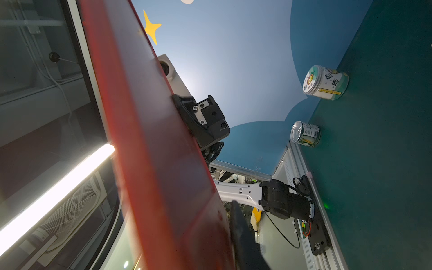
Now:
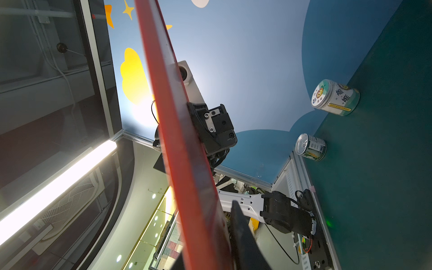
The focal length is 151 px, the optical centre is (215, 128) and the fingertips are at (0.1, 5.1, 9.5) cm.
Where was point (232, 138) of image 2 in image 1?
[225, 128]
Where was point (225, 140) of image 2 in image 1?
[217, 130]
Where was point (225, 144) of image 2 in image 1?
[218, 134]
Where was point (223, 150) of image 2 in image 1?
[217, 143]
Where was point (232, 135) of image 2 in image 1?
[224, 125]
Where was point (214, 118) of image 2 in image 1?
[204, 110]
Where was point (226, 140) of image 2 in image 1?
[219, 130]
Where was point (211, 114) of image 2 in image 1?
[200, 107]
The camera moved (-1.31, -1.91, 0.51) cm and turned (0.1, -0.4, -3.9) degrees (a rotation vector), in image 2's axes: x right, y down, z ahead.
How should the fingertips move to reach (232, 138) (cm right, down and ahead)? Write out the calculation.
Same point in image 1: (225, 128)
Lens distortion: small, but non-square pixels can throw off triangulation
Estimated depth ≈ 19.4 cm
Right of the camera = (x − centre x) × depth / focal length = (232 − 215) × 19.4 / 151 = 2.2 cm
Down from the camera = (y − centre y) × depth / focal length = (138 − 128) × 19.4 / 151 = 1.3 cm
Offset = (right, down, depth) − fingertips = (2.2, 1.3, 19.4) − (0.1, 5.1, 9.5) = (2.1, -3.8, 9.9) cm
Between the fingers? no
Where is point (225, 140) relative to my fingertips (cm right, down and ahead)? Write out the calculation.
Same point in image 1: (217, 130)
Lens distortion: small, but non-square pixels can throw off triangulation
Estimated depth ≈ 19.0 cm
Right of the camera = (x − centre x) × depth / focal length = (225 − 215) × 19.0 / 151 = 1.3 cm
Down from the camera = (y − centre y) × depth / focal length = (140 − 128) × 19.0 / 151 = 1.5 cm
Offset = (right, down, depth) − fingertips = (1.3, 1.5, 19.0) − (0.1, 5.1, 9.5) = (1.2, -3.6, 9.5) cm
Between the fingers? no
